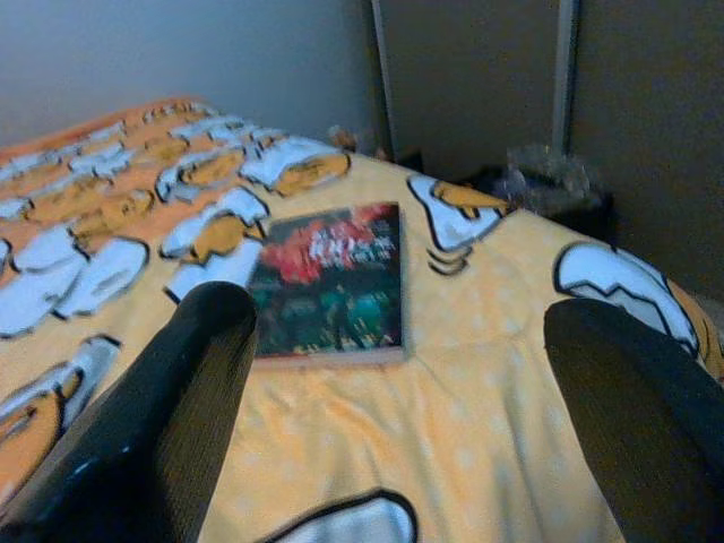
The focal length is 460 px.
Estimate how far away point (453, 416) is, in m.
0.29
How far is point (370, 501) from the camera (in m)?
0.26
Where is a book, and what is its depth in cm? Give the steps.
Pixel: (329, 281)
Edges: (249, 284), (401, 275)
Apparent size = sqrt((401 - 249)^2 + (284 - 275)^2) = 152 px
Actual size ≈ 13.6 cm
Depth = focal length * actual size / apparent size = 460 * 13.6 / 152 = 41.2 cm
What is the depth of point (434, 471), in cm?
27.0
